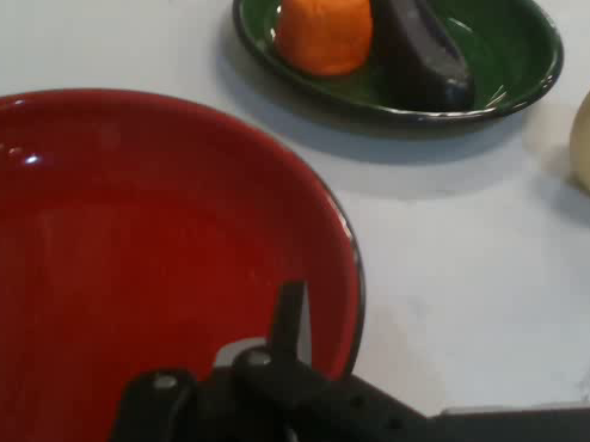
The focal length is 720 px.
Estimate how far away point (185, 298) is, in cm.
33.3
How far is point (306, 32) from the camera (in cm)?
46.0
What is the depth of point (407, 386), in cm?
31.7
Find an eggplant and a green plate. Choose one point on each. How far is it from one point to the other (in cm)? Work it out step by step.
Eggplant: at (430, 78), depth ~ 43.6 cm
Green plate: at (510, 42), depth ~ 52.5 cm
Gap in the image plane ~ 7.9 cm
Depth gap = 52.5 - 43.6 = 8.9 cm
Total distance = sqrt(gap in the image plane**2 + depth gap**2) = sqrt(7.9**2 + 8.9**2) = 11.9 cm
